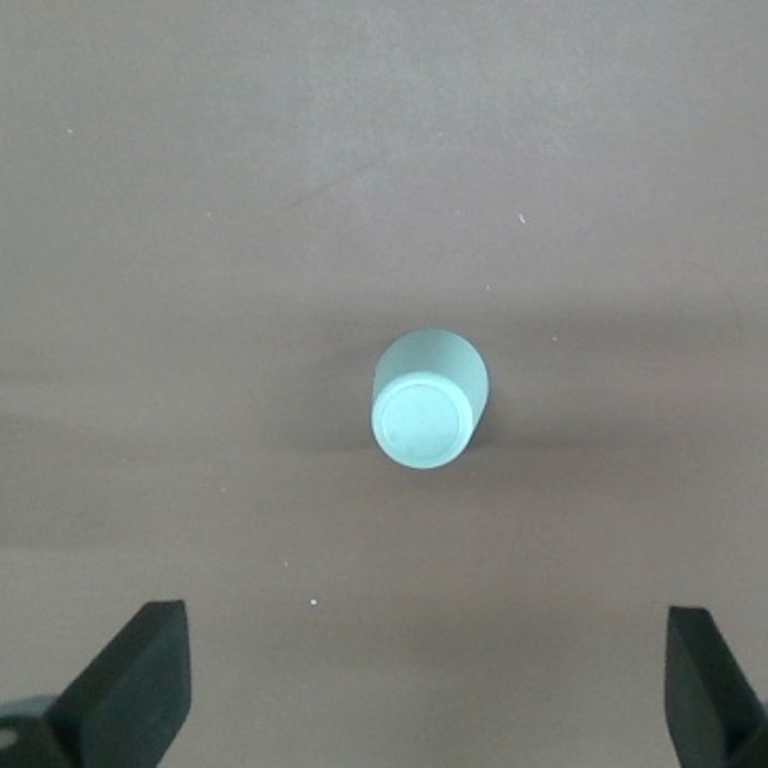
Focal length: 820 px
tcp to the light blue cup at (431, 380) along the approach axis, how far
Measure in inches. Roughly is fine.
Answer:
11 inches
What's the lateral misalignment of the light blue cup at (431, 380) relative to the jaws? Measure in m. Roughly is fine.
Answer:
left: 0.02 meters
